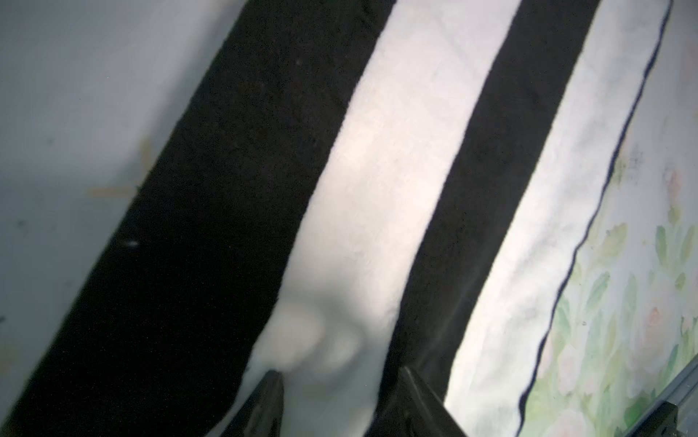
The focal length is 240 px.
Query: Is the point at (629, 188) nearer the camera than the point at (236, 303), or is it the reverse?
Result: the point at (236, 303)
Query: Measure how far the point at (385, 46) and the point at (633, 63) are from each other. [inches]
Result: around 8.8 inches
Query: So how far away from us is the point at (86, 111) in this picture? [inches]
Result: around 2.9 inches
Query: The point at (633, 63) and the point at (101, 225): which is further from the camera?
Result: the point at (633, 63)
